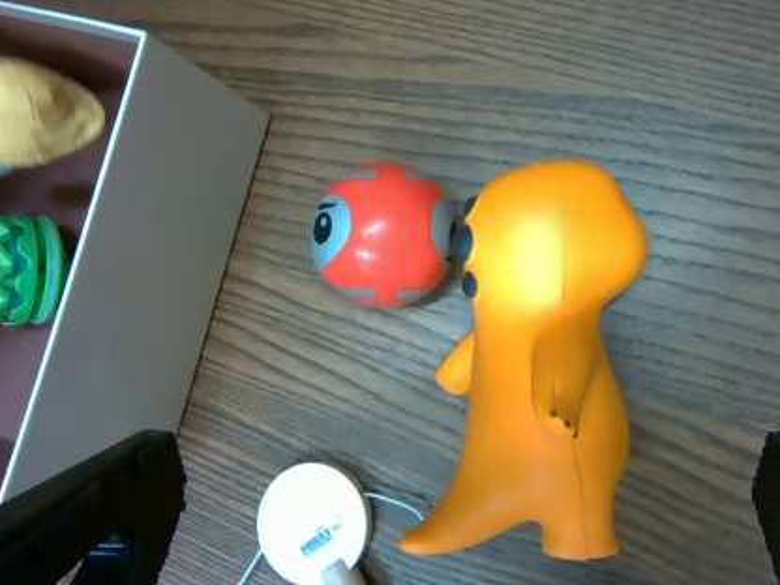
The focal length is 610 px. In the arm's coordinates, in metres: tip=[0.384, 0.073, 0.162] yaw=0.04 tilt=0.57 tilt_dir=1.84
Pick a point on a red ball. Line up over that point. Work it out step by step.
Red ball: at (383, 216)
Spot straight below the gripper: (509, 390)
Offset right in the image ≈ -0.047 m
Offset up in the image ≈ 0.061 m
Image right, in the arm's axes = (cos(yaw), sin(yaw)) = (cos(0.04), sin(0.04)) = (0.999, 0.040)
Image up, in the arm's axes = (-sin(yaw), cos(yaw)) = (-0.040, 0.999)
Move = offset right × image right + offset up × image up = -0.047 × (0.999, 0.040) + 0.061 × (-0.040, 0.999) = (-0.049, 0.059) m
Target = tip + move = (0.384, 0.073) + (-0.049, 0.059) = (0.335, 0.132) m
Distance to move = √((-0.049)² + 0.059²) = 0.077 m
Already lined up (within 0.02 m)? 0.077 ≥ 0.02, so no
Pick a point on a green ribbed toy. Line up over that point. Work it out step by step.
Green ribbed toy: at (21, 250)
Spot straight below the gripper: (509, 390)
Offset right in the image ≈ -0.221 m
Offset up in the image ≈ 0.053 m
Image right, in the arm's axes = (cos(yaw), sin(yaw)) = (cos(0.04), sin(0.04)) = (0.999, 0.040)
Image up, in the arm's axes = (-sin(yaw), cos(yaw)) = (-0.040, 0.999)
Move = offset right × image right + offset up × image up = -0.221 × (0.999, 0.040) + 0.053 × (-0.040, 0.999) = (-0.223, 0.044) m
Target = tip + move = (0.384, 0.073) + (-0.223, 0.044) = (0.161, 0.117) m
Distance to move = √((-0.223)² + 0.044²) = 0.227 m
Already lined up (within 0.02 m)? 0.227 ≥ 0.02, so no
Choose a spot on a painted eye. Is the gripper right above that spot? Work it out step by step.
Painted eye: at (334, 218)
Spot straight below the gripper: (509, 390)
Offset right in the image ≈ -0.066 m
Offset up in the image ≈ 0.061 m
Image right, in the arm's axes = (cos(yaw), sin(yaw)) = (cos(0.04), sin(0.04)) = (0.999, 0.040)
Image up, in the arm's axes = (-sin(yaw), cos(yaw)) = (-0.040, 0.999)
Move = offset right × image right + offset up × image up = -0.066 × (0.999, 0.040) + 0.061 × (-0.040, 0.999) = (-0.068, 0.058) m
Target = tip + move = (0.384, 0.073) + (-0.068, 0.058) = (0.316, 0.131) m
Distance to move = √((-0.068)² + 0.058²) = 0.089 m
Lined up (within 0.02 m)? 0.089 ≥ 0.02, so no
